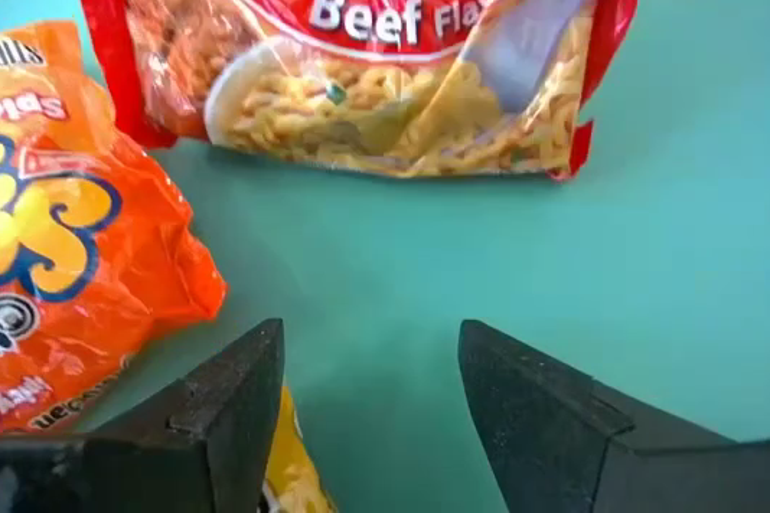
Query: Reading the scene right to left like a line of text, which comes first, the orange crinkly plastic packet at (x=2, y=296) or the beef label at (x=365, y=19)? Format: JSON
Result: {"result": "the beef label"}
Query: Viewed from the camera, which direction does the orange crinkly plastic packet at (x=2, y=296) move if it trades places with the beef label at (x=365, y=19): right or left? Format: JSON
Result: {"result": "right"}
